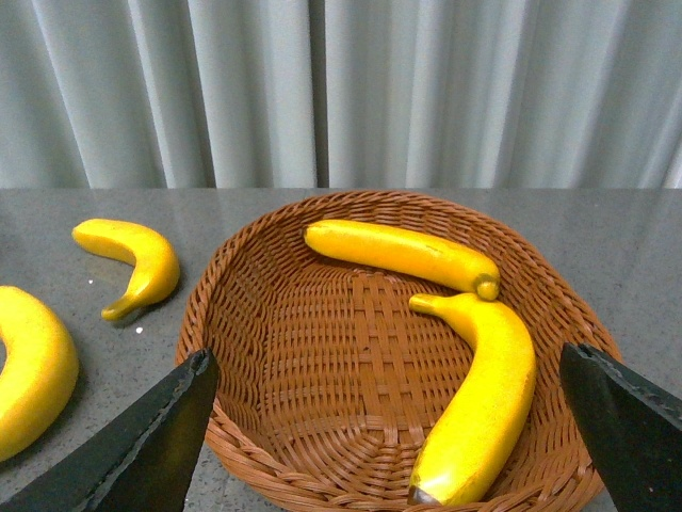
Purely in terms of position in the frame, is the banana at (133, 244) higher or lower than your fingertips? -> higher
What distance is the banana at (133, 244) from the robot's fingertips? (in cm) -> 38 centimetres
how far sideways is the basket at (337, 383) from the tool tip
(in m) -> 0.01 metres to the left
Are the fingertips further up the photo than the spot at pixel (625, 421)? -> yes
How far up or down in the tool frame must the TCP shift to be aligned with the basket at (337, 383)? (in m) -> 0.15 metres down
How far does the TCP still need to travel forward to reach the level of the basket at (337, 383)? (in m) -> 0.13 metres
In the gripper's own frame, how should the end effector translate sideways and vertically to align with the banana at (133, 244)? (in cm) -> 21 centimetres to the left, 12 centimetres down
